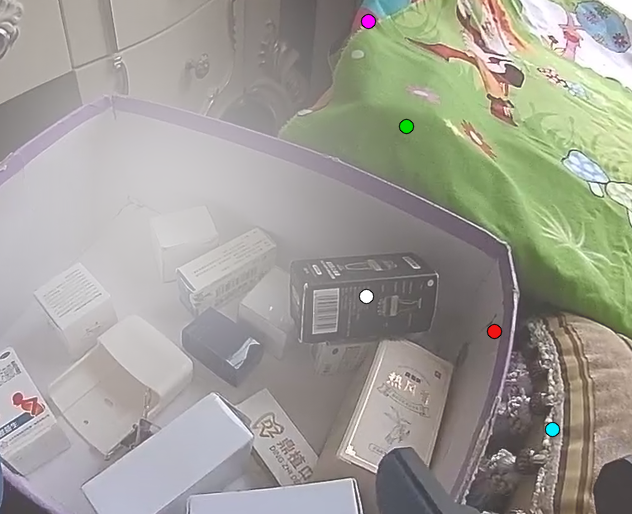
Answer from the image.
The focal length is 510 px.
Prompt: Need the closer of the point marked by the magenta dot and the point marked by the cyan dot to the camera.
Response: The point marked by the cyan dot

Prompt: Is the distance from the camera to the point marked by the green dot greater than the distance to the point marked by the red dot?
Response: Yep

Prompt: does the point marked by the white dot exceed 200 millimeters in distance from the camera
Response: Yep

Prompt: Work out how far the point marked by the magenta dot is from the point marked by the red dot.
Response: 259 millimeters

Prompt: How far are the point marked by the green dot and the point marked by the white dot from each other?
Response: 116 millimeters

